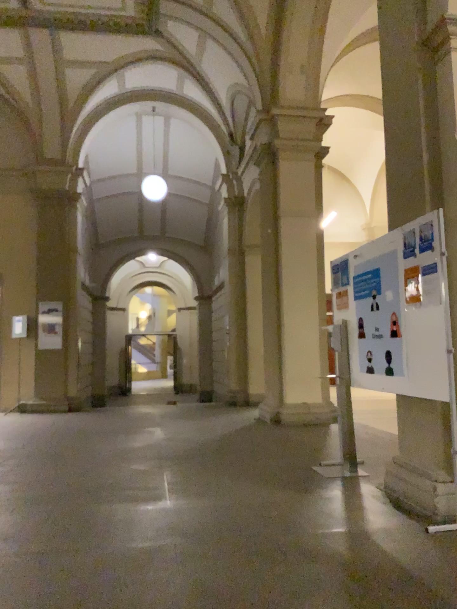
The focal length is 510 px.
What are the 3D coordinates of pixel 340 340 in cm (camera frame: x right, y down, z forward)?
(108, 41, 487)

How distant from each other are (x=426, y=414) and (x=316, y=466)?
1423 millimetres

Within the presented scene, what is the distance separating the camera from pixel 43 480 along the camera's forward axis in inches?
167

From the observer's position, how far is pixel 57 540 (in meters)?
2.94

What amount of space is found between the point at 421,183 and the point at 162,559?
9.40 feet

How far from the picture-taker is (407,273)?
140 inches

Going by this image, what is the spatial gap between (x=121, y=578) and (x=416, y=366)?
2301 millimetres

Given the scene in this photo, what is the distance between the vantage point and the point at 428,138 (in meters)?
3.52

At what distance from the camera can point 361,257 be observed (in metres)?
4.28

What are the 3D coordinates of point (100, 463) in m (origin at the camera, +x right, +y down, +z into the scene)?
(-1.20, 1.56, 4.78)

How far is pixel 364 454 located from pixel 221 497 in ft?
5.98

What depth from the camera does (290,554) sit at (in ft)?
8.77

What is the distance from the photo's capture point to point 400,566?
8.28 feet

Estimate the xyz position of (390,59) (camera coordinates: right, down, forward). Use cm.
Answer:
(127, -185, 395)

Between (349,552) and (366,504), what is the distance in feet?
2.78

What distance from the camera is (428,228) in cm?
339

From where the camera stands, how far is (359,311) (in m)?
4.35
